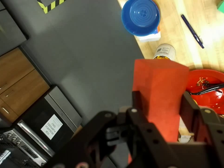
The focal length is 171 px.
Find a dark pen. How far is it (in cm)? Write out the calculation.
Pixel: (192, 31)
Edges: (181, 15), (204, 47)
Apparent span = sqrt((204 - 181)^2 + (47 - 15)^2) = 39 px
True span ≈ 14.1 cm
Distance from the camera = focal length * true span / apparent span = 171 * 14.1 / 39 = 61.8 cm
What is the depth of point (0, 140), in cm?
223.8
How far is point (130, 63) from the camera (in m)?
2.005
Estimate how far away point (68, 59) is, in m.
2.267
